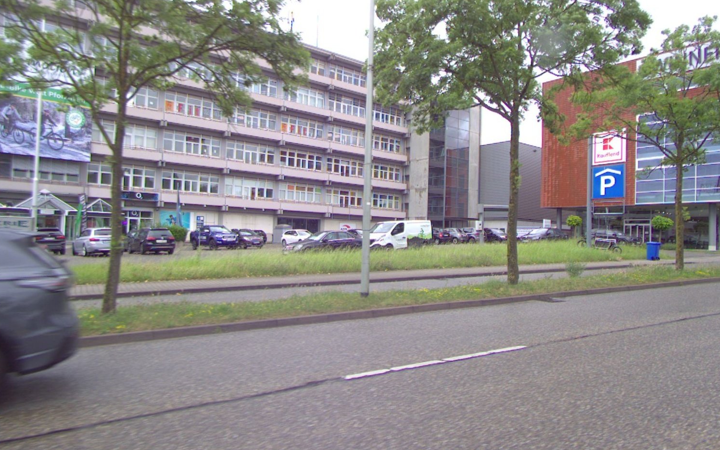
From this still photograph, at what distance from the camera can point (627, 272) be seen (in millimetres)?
16015

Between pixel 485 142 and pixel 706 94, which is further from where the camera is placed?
pixel 485 142

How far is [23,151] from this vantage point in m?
43.4

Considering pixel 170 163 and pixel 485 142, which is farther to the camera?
pixel 485 142

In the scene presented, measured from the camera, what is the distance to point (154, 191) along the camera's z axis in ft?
164

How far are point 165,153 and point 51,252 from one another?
167 ft

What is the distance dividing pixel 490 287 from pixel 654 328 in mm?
4322

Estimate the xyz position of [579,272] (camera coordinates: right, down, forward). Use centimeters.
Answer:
(734, 152, 1635)

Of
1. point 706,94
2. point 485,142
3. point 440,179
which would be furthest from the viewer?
point 440,179

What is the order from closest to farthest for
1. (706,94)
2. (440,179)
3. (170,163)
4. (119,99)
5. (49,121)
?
1. (119,99)
2. (706,94)
3. (49,121)
4. (170,163)
5. (440,179)

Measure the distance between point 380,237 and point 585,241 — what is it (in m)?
14.4

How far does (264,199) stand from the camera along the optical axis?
58.7 metres

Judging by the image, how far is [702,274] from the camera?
17.1 m

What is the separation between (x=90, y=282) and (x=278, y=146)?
58.5 meters

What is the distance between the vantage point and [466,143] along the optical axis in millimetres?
73191

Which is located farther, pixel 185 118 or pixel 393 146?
pixel 393 146

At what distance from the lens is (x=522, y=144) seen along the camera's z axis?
239ft

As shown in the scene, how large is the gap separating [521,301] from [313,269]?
8.66 metres

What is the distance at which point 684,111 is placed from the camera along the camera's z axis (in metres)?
17.7

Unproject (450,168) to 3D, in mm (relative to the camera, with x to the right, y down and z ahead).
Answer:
(14129, -8538, 75285)

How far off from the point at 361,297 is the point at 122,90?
5.88 meters

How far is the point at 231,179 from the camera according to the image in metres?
57.3

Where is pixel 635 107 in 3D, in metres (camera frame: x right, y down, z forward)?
(9.24, -3.79, 16.38)
